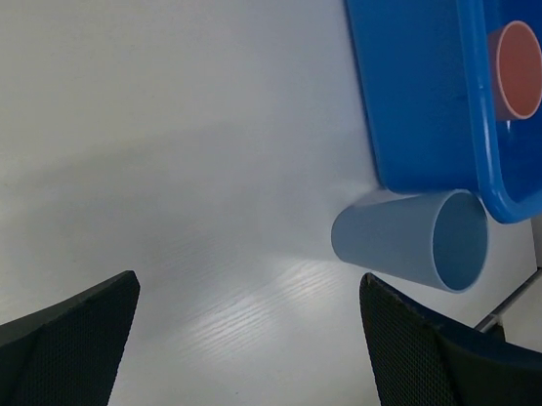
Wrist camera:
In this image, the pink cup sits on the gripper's right.
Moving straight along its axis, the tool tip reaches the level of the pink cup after 28.3cm.
